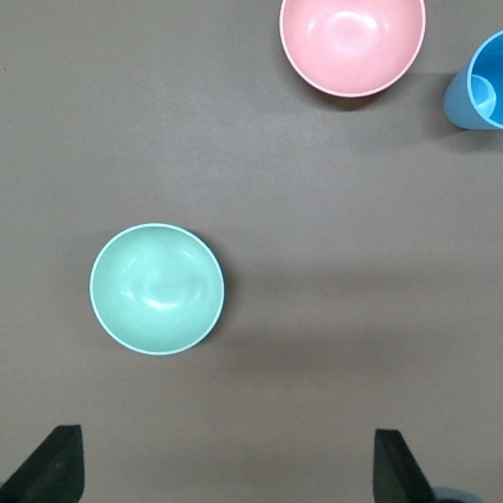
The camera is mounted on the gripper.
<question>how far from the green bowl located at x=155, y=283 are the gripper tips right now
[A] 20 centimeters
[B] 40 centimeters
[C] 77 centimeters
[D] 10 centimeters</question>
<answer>[B]</answer>
